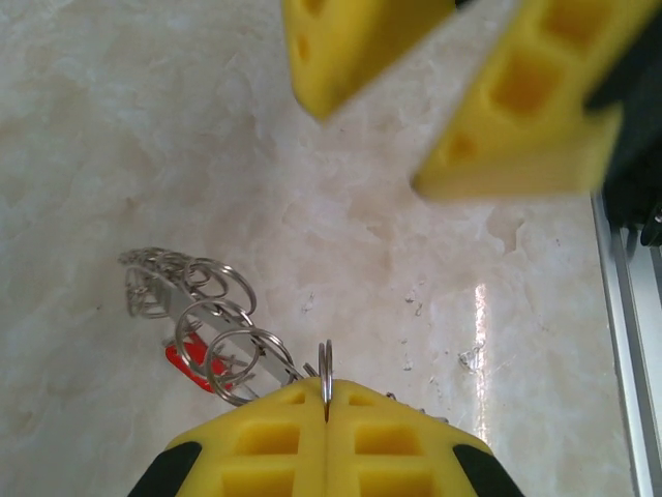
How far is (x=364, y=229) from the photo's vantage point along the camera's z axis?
1.007 ft

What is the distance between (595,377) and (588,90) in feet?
0.900

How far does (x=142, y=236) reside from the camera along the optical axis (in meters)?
0.294

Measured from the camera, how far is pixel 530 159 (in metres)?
0.075

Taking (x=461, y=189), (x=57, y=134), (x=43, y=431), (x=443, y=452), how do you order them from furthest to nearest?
(x=57, y=134) → (x=43, y=431) → (x=461, y=189) → (x=443, y=452)

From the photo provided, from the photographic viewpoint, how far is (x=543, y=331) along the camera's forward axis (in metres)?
0.283

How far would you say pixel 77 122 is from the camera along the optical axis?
1.083ft

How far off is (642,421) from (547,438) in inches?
2.65

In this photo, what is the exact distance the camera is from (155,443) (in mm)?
242

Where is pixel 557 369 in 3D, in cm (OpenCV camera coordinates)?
(15.8, 8.0, 27.4)

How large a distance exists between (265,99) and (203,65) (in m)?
0.069

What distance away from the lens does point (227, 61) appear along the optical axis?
0.365 m

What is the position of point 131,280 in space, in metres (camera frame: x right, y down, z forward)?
(-0.133, 0.019, 0.280)

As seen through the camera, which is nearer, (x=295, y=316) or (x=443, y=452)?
(x=443, y=452)

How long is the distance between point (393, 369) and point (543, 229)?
16.5cm

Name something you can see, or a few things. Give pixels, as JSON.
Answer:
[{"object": "red tag", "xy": [187, 364]}, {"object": "thin wire ring", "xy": [326, 376]}]

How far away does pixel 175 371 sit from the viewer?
259 mm

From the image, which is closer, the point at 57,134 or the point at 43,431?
the point at 43,431
